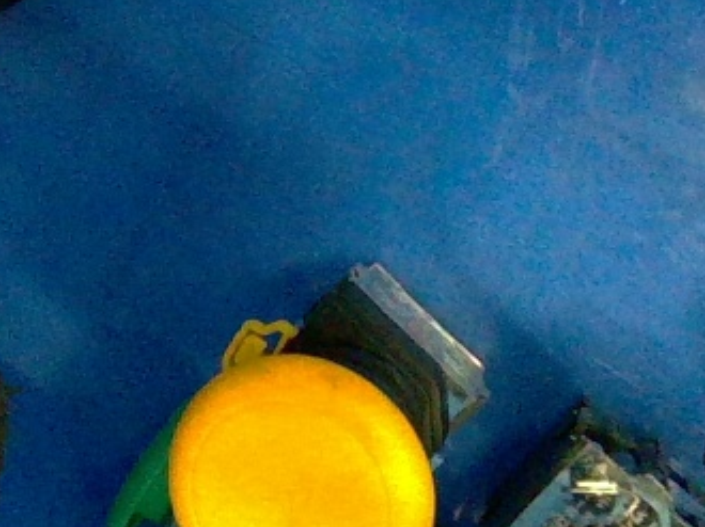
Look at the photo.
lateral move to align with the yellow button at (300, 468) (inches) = 0.2 to the left
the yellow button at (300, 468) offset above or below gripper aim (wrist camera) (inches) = 0.5 down
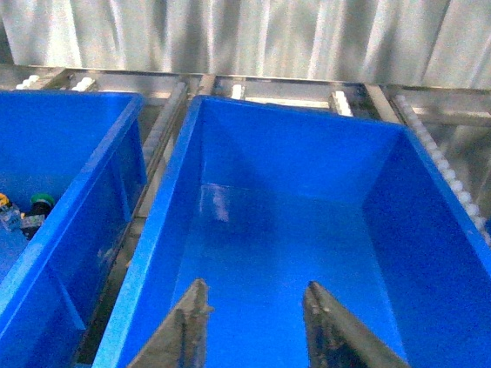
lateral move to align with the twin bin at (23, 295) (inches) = 6.6 to the left
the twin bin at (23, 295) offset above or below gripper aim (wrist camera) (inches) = 5.0 down
